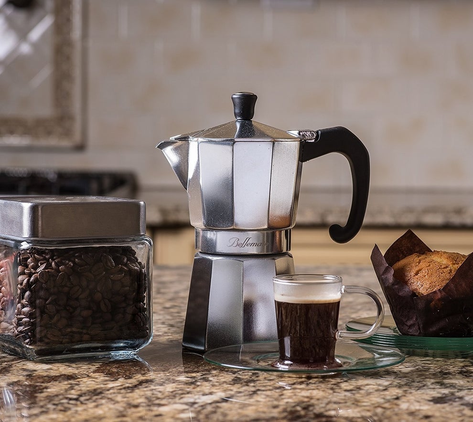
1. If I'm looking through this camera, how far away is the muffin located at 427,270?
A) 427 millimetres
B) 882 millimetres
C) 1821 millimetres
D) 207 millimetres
B) 882 millimetres
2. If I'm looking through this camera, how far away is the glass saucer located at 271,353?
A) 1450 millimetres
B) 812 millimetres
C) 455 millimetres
B) 812 millimetres
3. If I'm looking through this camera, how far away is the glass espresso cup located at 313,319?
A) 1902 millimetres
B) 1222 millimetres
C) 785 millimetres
C) 785 millimetres
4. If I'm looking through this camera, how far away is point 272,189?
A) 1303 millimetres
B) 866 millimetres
B) 866 millimetres
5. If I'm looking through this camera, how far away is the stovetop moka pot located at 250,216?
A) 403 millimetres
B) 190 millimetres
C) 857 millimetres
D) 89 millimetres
C) 857 millimetres
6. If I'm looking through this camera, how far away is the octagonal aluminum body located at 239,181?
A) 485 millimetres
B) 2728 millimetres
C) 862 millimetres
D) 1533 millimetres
C) 862 millimetres
